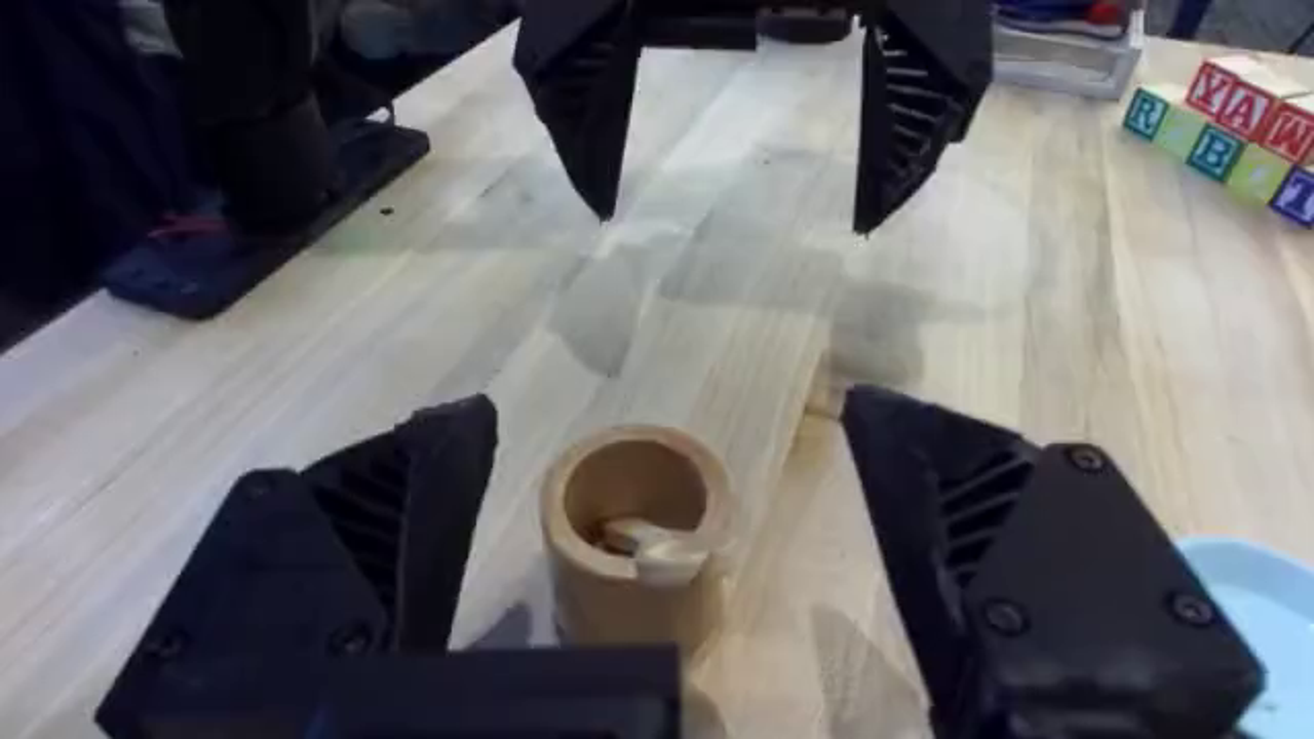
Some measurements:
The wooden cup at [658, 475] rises 2.3 inches from the table.
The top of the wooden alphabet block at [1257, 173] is 1.1 inches above the table.
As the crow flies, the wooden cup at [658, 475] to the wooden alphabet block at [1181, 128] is 18.8 inches.
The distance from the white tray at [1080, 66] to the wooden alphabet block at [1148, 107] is 3.2 inches.
